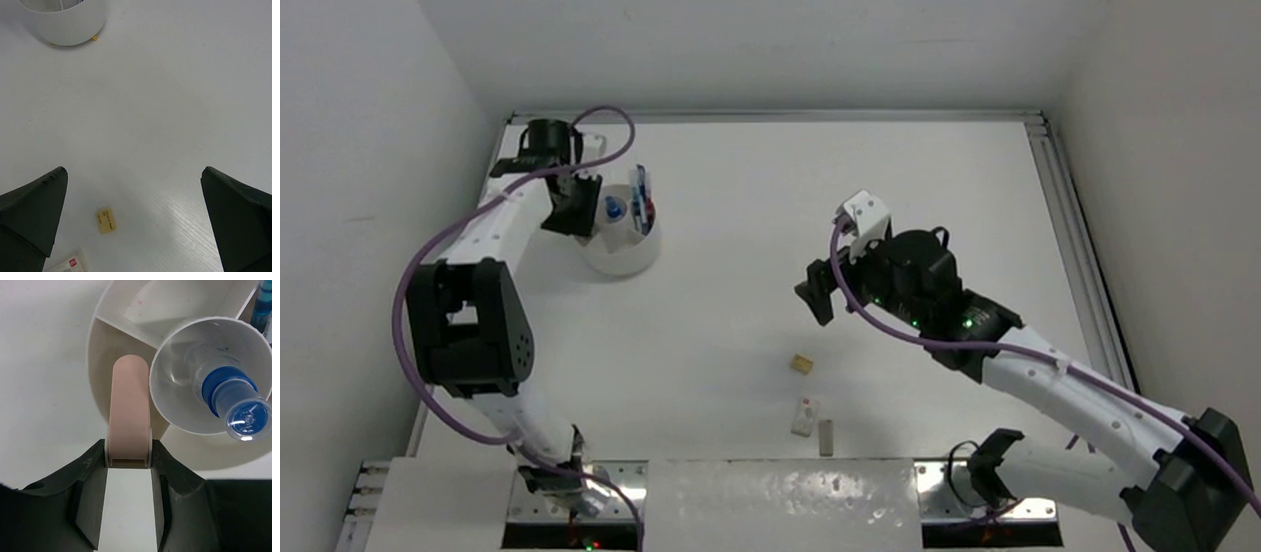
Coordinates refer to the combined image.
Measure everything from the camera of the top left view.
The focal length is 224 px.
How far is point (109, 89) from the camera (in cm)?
40.4
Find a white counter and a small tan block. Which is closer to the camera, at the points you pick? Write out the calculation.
White counter: at (179, 85), depth ≈ 39.8 cm
Small tan block: at (105, 220), depth ≈ 31.9 cm
Comparison: 31.9 < 39.8
Closer: small tan block
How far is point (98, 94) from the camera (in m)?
0.402
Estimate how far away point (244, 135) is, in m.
0.360
